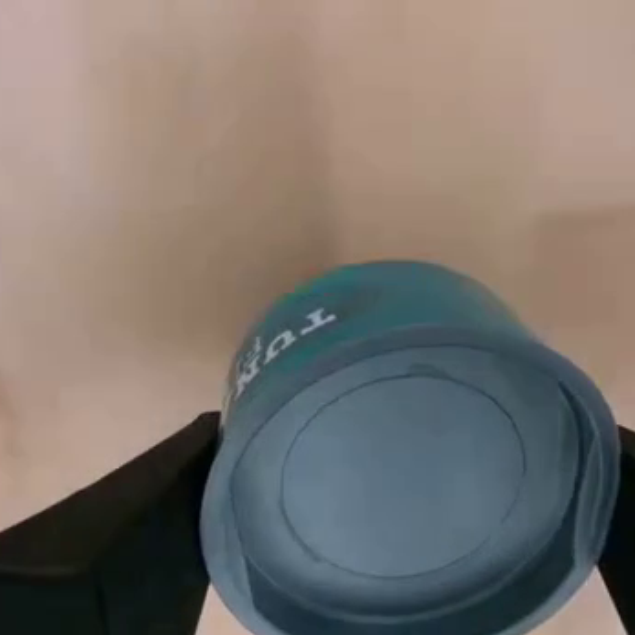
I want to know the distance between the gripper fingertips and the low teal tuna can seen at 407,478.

about 1.8 cm

